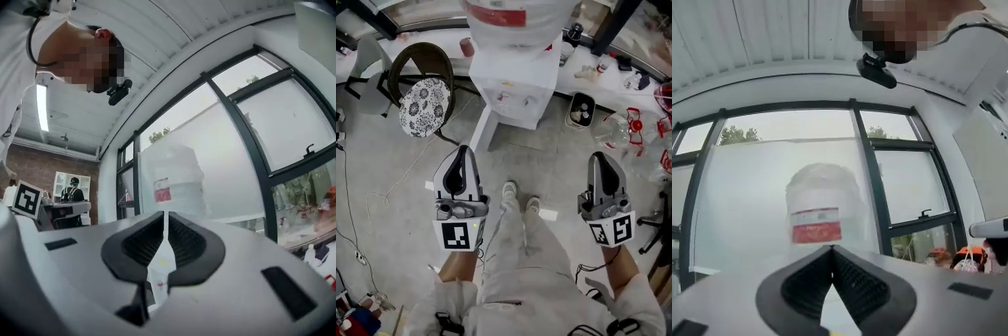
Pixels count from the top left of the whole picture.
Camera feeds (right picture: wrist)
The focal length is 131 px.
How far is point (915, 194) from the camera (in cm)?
109.3
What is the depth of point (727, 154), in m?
1.17
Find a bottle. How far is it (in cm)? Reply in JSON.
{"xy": [821, 204], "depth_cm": 39.0}
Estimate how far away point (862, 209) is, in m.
0.47
